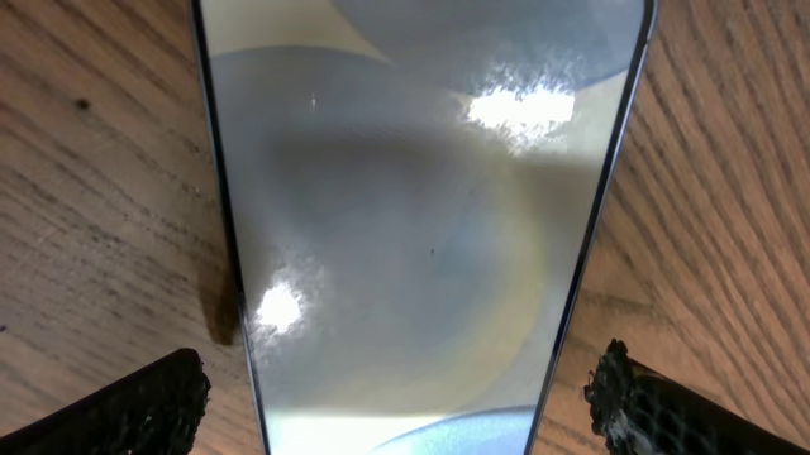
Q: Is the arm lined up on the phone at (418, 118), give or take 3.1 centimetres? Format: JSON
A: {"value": false}
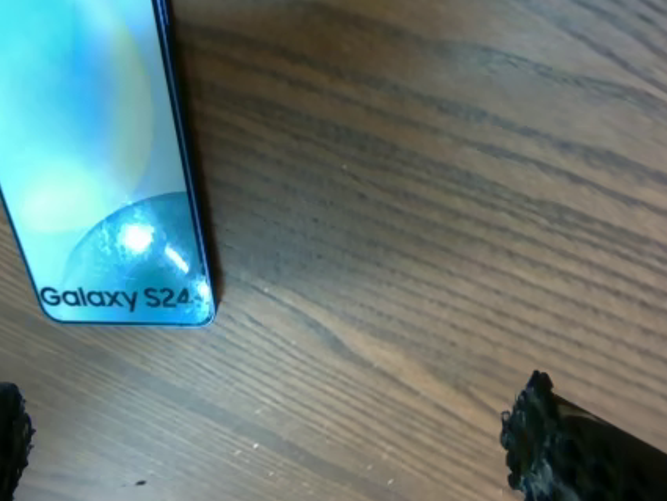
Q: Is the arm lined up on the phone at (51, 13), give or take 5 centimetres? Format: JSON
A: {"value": false}
